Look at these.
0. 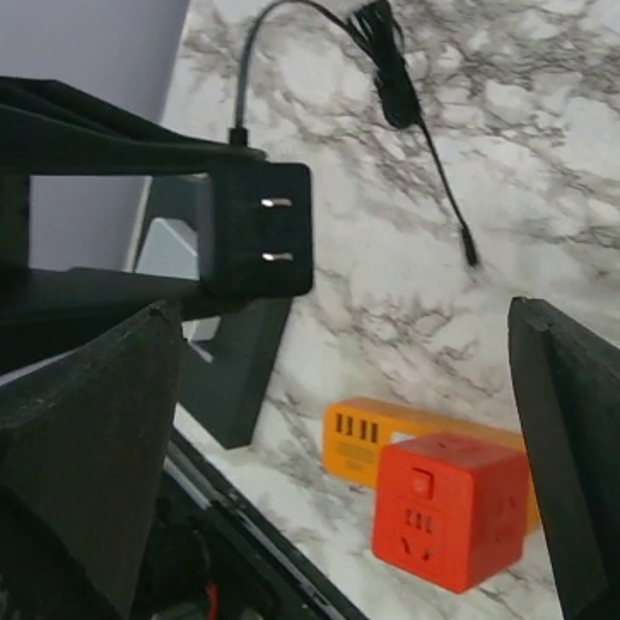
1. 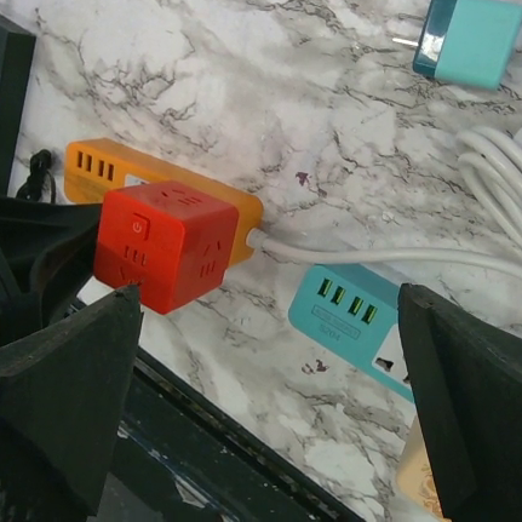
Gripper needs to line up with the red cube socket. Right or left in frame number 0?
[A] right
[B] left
A
